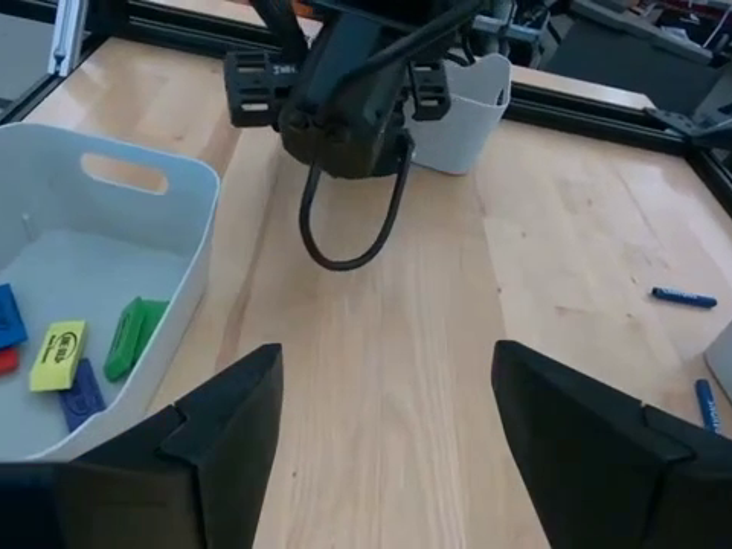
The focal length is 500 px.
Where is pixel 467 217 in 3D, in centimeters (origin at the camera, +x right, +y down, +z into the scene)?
(9.1, -5.2, 45.4)

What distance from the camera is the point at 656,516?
2.37 inches

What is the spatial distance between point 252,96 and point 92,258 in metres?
0.16

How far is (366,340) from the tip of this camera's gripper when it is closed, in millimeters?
223

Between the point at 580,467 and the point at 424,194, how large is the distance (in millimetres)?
403

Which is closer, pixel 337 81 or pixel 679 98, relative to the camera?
pixel 337 81

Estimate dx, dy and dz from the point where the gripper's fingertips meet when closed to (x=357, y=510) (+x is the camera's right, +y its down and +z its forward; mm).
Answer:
(-9, 103, 144)

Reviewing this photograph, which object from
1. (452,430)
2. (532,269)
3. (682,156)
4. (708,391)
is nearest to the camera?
(452,430)

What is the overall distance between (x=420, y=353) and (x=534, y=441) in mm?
246

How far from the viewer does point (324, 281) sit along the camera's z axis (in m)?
0.36

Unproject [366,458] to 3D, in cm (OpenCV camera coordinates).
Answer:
(0.0, 10.3, 27.4)

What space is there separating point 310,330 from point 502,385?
23.5 cm

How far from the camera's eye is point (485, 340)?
1.162 feet

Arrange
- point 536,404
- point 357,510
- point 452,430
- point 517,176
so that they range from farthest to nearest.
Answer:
point 517,176 → point 452,430 → point 357,510 → point 536,404

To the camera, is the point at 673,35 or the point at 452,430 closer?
the point at 452,430

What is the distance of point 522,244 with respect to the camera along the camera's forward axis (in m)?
0.44

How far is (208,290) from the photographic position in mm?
330

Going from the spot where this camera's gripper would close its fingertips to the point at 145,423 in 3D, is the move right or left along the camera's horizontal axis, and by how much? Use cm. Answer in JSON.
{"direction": "left", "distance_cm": 3.5}

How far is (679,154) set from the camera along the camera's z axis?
640 mm

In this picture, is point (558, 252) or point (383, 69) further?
point (558, 252)

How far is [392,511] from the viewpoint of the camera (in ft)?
0.84

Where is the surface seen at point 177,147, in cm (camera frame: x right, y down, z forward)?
(-17.0, -11.4, 43.3)

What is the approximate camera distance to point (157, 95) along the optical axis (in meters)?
0.48

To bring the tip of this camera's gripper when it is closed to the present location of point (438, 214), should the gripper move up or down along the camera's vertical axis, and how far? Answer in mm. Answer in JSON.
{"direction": "up", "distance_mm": 73}

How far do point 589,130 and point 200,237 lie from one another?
51.2 cm

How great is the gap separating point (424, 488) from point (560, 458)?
0.21 meters

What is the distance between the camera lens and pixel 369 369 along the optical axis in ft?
1.03
